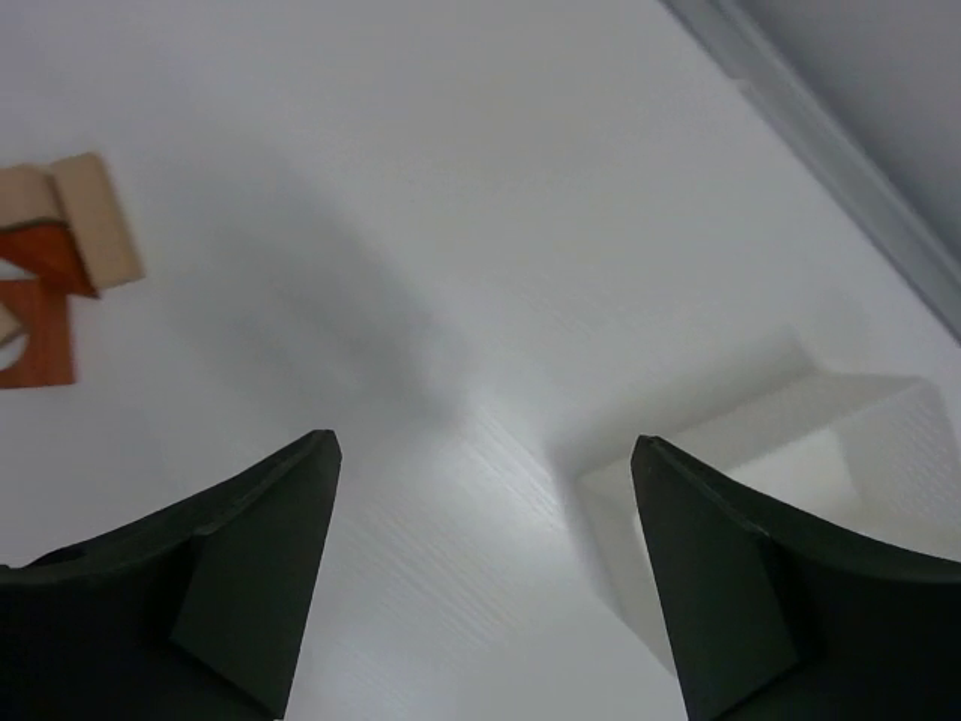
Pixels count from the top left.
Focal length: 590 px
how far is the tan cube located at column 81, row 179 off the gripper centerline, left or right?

Left 23.3 cm

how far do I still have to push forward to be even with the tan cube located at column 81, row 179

Approximately 22.6 cm

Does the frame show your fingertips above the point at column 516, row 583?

Yes

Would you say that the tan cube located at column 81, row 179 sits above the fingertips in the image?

Yes

